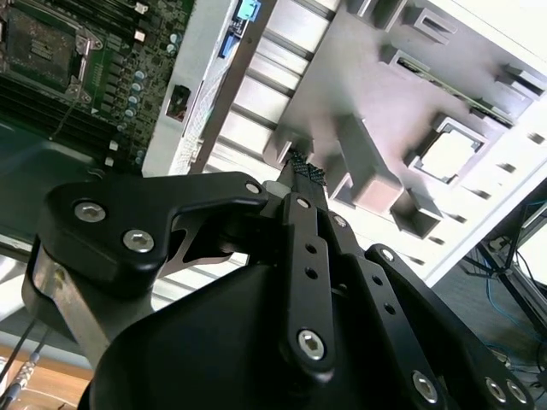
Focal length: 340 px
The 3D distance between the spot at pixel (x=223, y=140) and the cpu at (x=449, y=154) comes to 10 in.
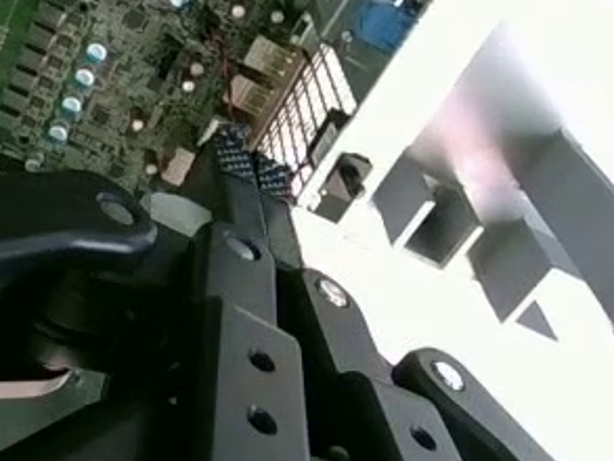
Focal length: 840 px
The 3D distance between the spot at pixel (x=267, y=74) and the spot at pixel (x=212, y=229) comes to 9 in.
